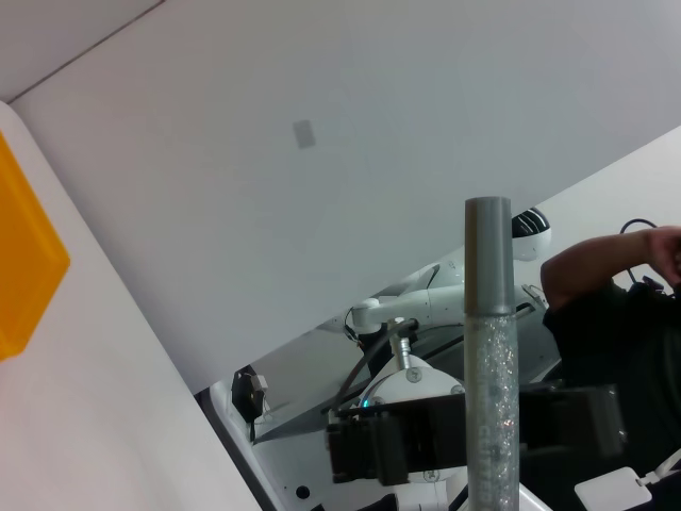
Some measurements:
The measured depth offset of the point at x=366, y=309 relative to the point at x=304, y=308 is 112.6cm.
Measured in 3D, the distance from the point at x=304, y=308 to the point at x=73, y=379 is 29.2cm.
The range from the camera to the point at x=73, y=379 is 56.4cm.
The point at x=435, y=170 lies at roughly 74.0cm from the camera.
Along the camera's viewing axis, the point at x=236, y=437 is 197.0cm out.
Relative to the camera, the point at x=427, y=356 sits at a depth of 208.1cm.
